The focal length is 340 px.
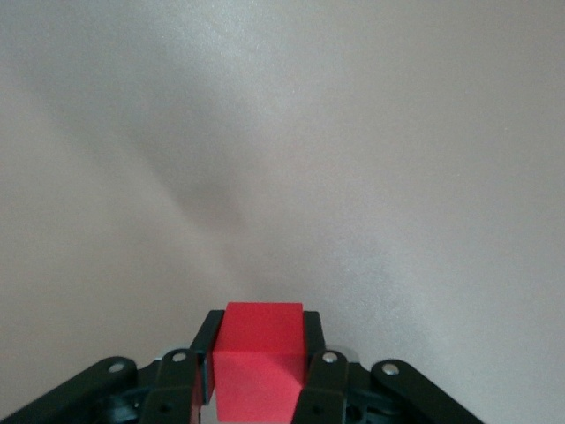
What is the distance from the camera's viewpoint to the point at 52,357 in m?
0.292

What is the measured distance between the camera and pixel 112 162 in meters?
0.262

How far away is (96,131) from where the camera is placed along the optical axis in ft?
0.842

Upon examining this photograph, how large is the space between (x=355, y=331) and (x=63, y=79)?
0.997 feet

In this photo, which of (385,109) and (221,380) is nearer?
(221,380)

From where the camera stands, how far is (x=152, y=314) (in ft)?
0.943

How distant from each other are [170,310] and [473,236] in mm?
259

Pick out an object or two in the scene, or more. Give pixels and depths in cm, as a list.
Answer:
- red cube (259, 360): 12.7 cm

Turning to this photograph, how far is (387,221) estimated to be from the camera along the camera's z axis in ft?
0.903

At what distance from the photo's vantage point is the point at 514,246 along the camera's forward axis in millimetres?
282

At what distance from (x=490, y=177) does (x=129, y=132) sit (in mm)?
283

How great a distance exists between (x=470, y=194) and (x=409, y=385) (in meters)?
0.215

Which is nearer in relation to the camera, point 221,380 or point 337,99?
point 221,380

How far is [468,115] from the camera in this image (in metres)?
0.260

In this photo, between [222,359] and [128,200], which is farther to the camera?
[128,200]

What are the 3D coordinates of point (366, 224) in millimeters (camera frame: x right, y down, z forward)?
(66, 7, 275)

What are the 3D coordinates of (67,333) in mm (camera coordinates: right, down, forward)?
(-185, 100, 288)

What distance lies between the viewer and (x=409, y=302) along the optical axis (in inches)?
11.44
